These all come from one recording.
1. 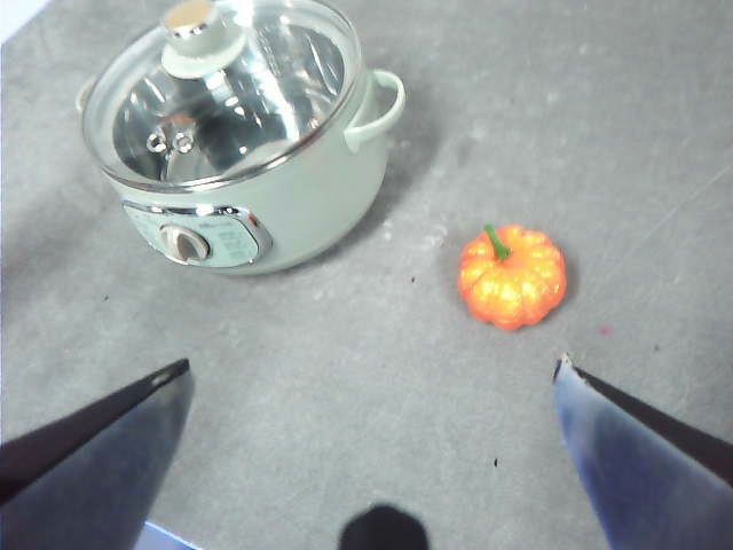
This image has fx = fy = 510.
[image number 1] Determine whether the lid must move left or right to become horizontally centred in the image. right
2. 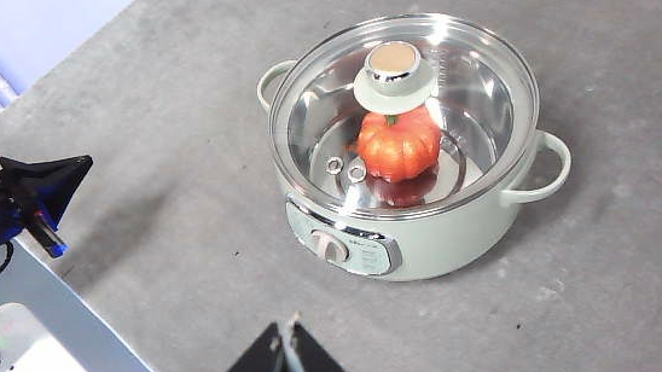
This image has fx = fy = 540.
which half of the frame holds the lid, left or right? right
